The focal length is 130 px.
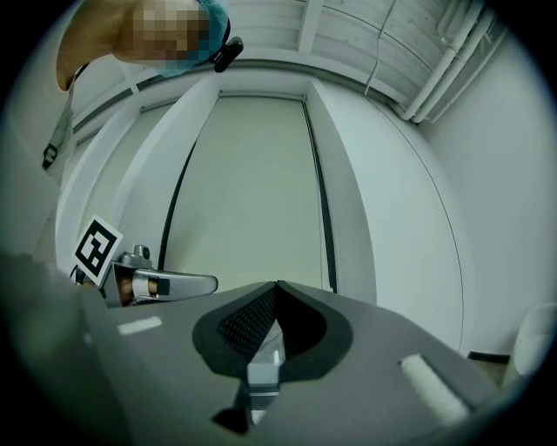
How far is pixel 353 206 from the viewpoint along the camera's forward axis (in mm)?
418

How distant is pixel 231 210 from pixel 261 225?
0.143m

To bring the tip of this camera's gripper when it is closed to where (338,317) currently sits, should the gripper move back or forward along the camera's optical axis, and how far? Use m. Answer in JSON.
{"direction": "back", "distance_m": 0.055}

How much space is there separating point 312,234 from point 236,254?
32.2 centimetres

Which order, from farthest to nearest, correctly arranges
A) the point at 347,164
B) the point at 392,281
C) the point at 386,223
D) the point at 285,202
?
the point at 285,202
the point at 347,164
the point at 386,223
the point at 392,281

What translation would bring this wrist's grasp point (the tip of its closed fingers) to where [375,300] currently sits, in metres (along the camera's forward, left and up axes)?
(0.174, -0.272, -0.166)

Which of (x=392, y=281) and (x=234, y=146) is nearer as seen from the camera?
(x=392, y=281)

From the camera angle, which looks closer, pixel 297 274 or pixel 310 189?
pixel 297 274

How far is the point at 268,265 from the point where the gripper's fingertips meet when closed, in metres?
0.403

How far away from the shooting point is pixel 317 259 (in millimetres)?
523

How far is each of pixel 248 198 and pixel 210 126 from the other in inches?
24.16

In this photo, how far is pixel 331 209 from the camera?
0.584 metres

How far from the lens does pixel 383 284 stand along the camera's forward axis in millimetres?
291

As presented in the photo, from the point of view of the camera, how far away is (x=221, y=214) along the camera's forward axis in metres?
0.528

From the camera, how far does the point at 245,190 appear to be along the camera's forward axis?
57.8cm

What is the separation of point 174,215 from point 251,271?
0.425 metres

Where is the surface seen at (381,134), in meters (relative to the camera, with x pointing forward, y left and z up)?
(0.553, -0.580, 0.486)

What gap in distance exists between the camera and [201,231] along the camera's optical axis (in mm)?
495

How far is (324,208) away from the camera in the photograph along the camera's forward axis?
1.978 feet

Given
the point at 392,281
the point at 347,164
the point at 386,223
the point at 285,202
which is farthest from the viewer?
the point at 285,202

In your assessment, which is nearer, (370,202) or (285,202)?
(370,202)

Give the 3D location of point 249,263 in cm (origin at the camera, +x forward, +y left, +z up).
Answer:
(48.2, 11.3, -16.5)

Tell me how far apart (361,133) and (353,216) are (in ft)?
1.460

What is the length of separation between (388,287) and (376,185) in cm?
34.1

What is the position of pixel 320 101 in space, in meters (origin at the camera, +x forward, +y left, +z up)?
(0.612, -0.251, 0.717)

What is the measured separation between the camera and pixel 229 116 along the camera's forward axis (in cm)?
74.4

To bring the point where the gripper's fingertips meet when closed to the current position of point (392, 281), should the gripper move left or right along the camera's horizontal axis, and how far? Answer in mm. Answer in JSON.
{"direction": "right", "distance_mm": 339}
